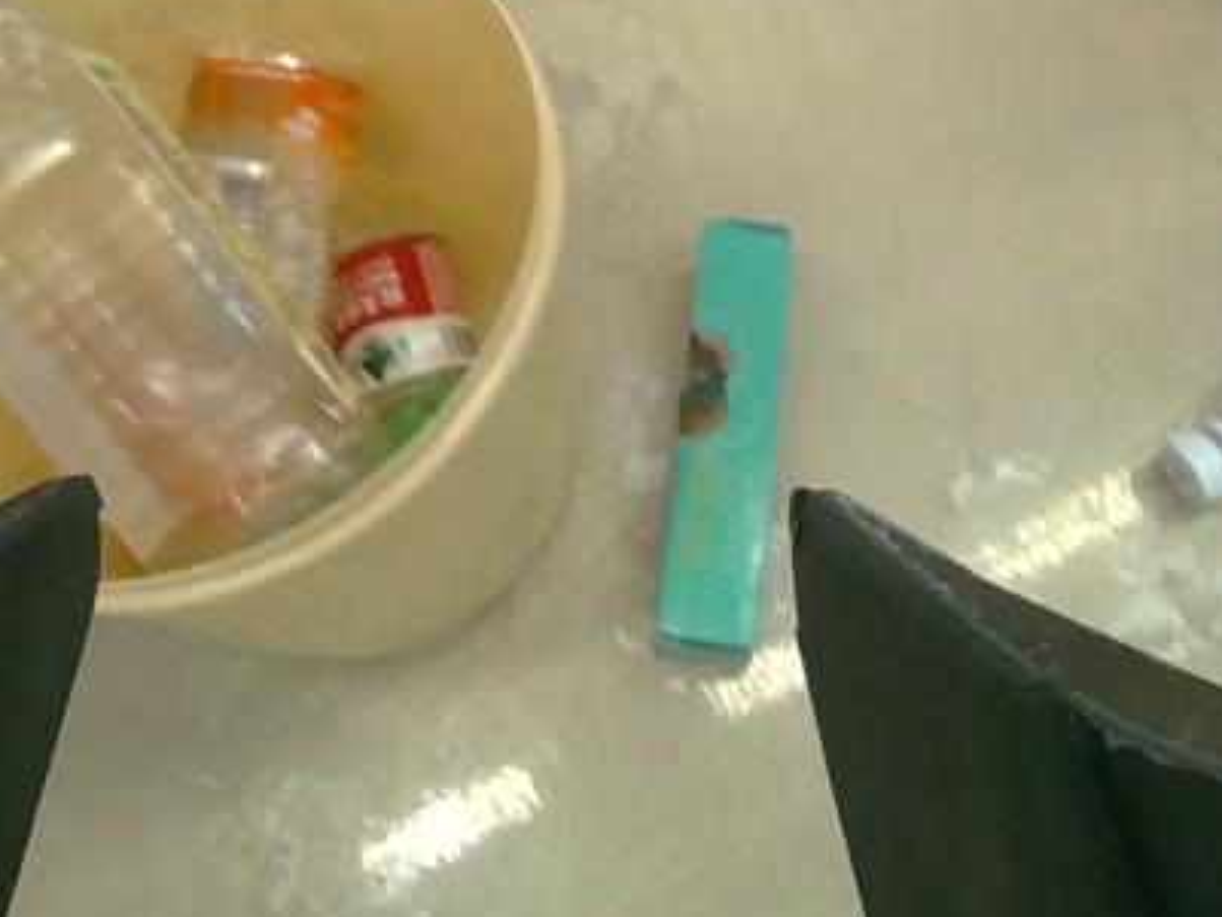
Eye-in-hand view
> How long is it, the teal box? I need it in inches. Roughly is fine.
about 7 in
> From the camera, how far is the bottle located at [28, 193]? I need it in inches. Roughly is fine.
about 13 in
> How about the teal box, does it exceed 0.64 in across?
yes
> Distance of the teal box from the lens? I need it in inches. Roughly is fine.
about 20 in
